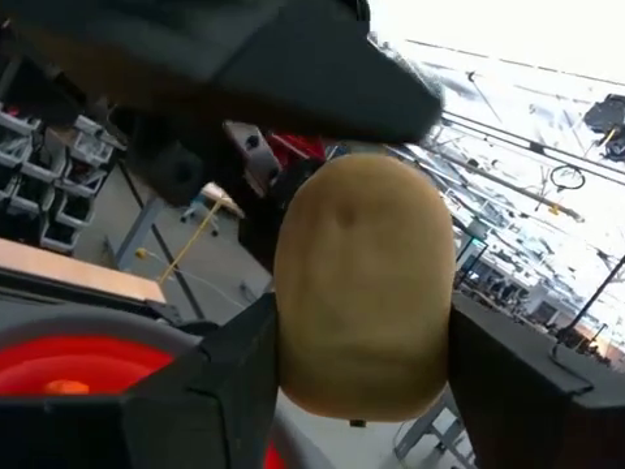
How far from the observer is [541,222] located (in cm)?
428.5

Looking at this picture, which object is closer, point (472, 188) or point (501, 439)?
point (501, 439)

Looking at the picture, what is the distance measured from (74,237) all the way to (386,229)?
2.36 metres

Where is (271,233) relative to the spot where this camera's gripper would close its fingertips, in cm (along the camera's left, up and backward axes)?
(3.0, 1.9, -7.5)

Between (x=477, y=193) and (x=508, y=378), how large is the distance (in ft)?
16.65

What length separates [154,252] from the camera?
3.11m

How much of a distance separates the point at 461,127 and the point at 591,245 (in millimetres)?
1882

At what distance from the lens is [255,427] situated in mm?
77

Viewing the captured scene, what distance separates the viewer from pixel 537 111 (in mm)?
4142

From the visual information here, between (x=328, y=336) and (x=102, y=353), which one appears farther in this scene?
(x=102, y=353)

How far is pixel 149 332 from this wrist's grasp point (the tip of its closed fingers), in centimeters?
21.5

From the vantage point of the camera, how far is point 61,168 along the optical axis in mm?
1953

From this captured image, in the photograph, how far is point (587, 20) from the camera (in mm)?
3347

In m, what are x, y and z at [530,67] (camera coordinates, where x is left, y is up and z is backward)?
(-2.088, 1.603, -3.970)

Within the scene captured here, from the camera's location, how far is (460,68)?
15.081ft

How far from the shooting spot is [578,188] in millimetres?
4036

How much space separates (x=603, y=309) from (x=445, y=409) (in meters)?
1.95

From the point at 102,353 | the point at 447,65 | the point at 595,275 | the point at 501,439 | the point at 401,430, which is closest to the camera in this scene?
the point at 501,439

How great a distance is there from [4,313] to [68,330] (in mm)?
36

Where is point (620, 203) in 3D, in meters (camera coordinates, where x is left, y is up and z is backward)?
(-2.807, 0.279, -3.757)

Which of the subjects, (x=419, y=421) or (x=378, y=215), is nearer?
(x=378, y=215)

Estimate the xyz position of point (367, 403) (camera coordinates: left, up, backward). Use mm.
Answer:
(-12, -37, -91)

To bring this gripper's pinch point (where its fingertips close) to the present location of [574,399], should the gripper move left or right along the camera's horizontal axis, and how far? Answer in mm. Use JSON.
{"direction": "right", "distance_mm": 24}

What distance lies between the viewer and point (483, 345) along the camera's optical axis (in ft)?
0.26

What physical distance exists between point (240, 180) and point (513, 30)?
15.064ft

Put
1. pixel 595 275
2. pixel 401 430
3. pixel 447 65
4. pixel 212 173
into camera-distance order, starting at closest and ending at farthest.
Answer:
pixel 212 173, pixel 401 430, pixel 595 275, pixel 447 65

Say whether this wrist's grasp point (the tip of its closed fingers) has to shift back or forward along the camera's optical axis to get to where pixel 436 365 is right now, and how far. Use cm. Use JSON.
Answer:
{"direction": "back", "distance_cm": 1.8}
